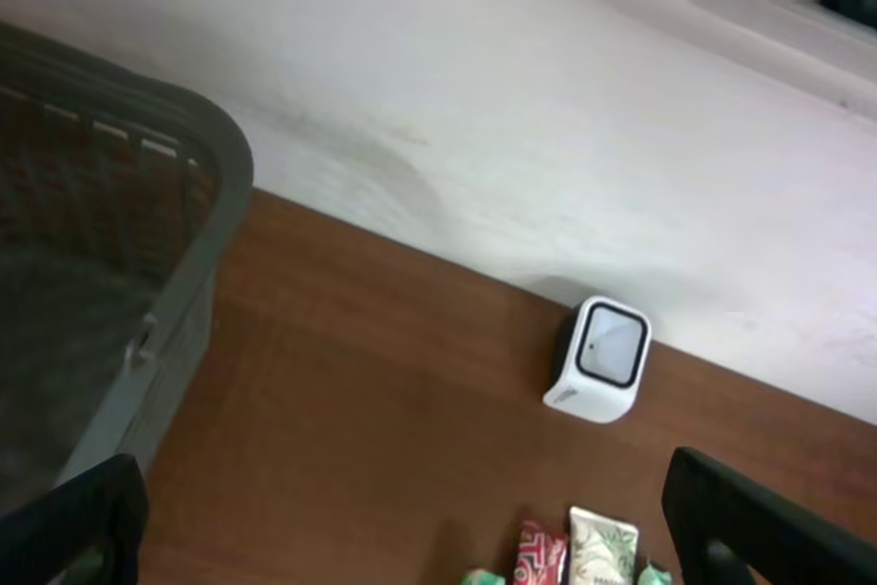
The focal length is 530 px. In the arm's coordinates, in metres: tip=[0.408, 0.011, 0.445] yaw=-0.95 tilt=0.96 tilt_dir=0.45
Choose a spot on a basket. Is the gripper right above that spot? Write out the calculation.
Basket: at (70, 168)
Going straight down, the gripper lands at: (284, 554)
Offset right in the image: about -0.208 m
Offset up in the image: about 0.267 m
Image right, in the arm's axes = (cos(yaw), sin(yaw)) = (cos(-0.95), sin(-0.95)) = (0.582, -0.813)
Image up, in the arm's axes = (-sin(yaw), cos(yaw)) = (0.813, 0.582)
Move = offset right * image right + offset up * image up = -0.208 * (0.582, -0.813) + 0.267 * (0.813, 0.582) = (0.096, 0.324) m
Target = tip + move = (0.408, 0.011) + (0.096, 0.324) = (0.504, 0.335) m
Distance to move = sqrt(0.096^2 + 0.324^2) = 0.338 m
Lined up (within 0.02 m)? 0.338 >= 0.02, so no
